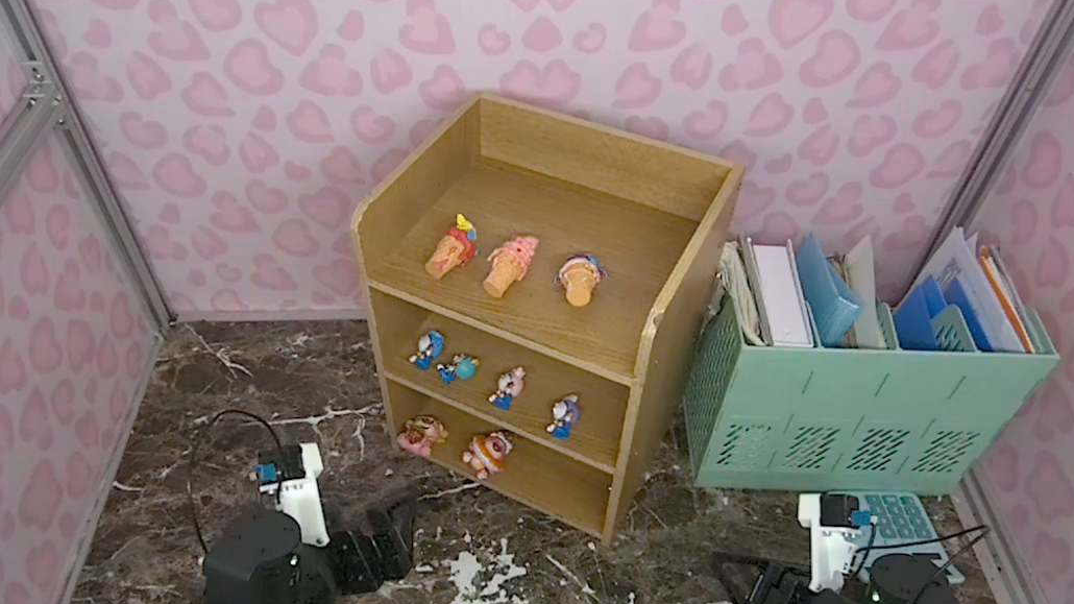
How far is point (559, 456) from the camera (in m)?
0.87
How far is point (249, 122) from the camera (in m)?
1.03
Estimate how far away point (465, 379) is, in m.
0.92
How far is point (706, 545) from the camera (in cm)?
98.3
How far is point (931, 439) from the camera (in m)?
0.92
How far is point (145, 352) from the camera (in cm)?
124.6
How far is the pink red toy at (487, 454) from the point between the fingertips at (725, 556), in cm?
32.5
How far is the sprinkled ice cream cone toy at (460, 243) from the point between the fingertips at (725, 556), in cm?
42.6
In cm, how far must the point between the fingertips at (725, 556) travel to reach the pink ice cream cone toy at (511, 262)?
37.6
